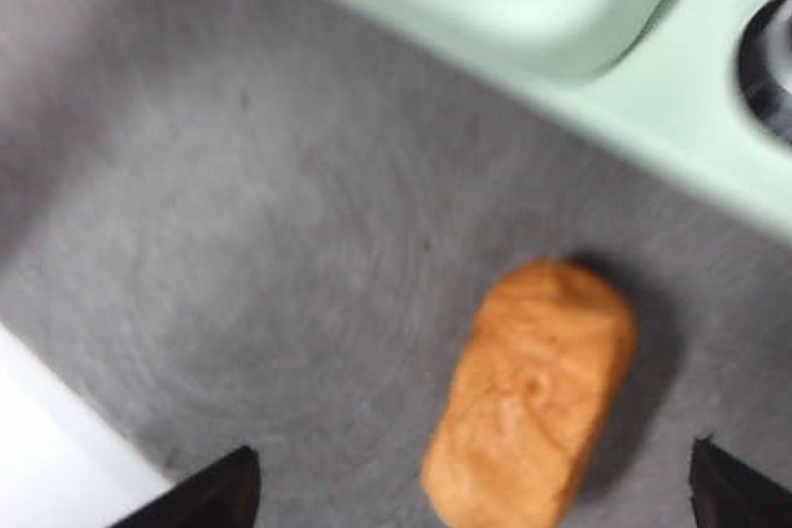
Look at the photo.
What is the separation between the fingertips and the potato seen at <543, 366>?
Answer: 9.7 cm
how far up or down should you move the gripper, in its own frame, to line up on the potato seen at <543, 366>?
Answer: down: 2.8 cm
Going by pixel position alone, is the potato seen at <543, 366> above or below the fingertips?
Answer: above
